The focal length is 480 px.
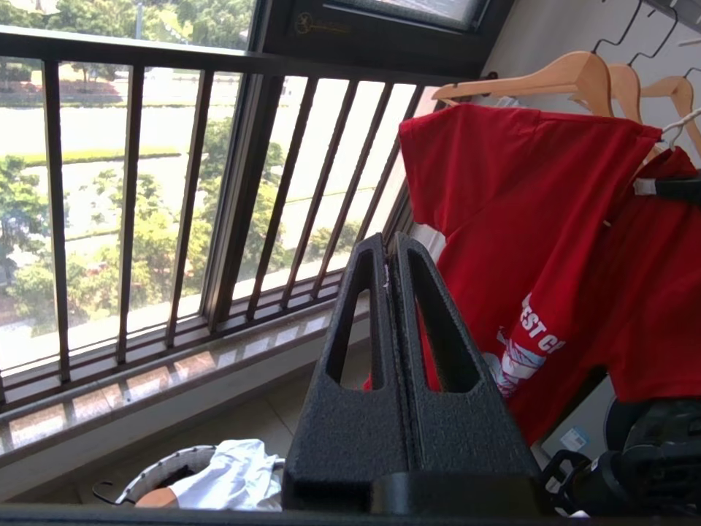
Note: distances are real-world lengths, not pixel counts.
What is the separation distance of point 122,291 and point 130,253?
0.10 meters

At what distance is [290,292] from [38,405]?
0.69 m

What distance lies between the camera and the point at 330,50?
0.98 meters

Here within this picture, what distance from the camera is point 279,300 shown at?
145.6 centimetres

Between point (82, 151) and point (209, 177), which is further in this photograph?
point (209, 177)

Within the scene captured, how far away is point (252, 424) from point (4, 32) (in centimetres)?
116.7

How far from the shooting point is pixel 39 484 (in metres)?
1.05

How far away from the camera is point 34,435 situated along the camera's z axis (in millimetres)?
983

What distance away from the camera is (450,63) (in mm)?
1256

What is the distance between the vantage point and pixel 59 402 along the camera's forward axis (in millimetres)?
1048

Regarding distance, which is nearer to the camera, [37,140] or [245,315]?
[37,140]

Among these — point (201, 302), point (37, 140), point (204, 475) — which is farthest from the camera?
point (201, 302)

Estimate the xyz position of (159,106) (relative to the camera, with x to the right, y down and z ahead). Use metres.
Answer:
(-0.348, -0.285, 0.865)

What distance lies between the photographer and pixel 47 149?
762 mm

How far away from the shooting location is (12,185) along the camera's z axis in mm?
765

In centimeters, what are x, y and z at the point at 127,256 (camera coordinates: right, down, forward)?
(-46.4, -1.3, 98.4)

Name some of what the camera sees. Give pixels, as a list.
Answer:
- pale wall (556, 33)

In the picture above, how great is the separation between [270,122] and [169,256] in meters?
0.38
